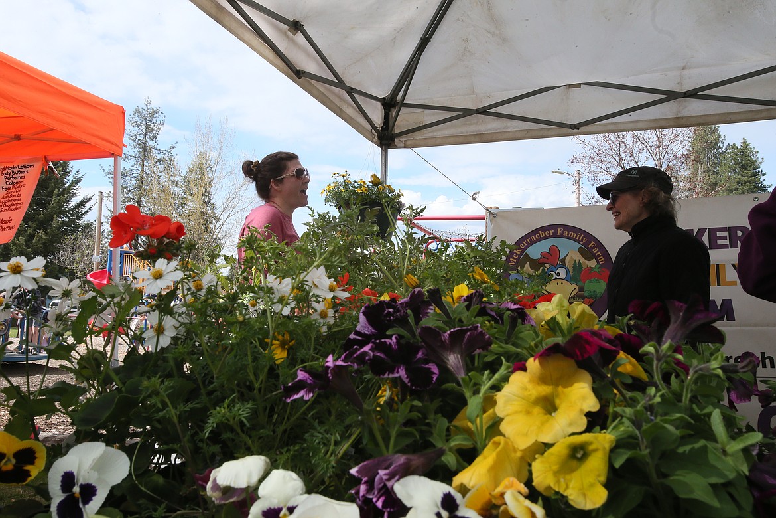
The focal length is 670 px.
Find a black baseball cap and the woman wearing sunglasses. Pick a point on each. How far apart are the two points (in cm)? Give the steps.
Black baseball cap: pixel (637, 181), depth ≈ 267.4 cm
Woman wearing sunglasses: pixel (652, 244), depth ≈ 255.3 cm
Offset in the image plane ≈ 25.5 cm
Depth offset = 267.4 - 255.3 = 12.1 cm
Distance = sqrt(offset in the image plane^2 + depth offset^2) = sqrt(25.5^2 + 12.1^2) = 28.2 cm
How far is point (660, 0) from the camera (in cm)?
289.7
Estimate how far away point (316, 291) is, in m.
1.244
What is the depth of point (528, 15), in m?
3.027
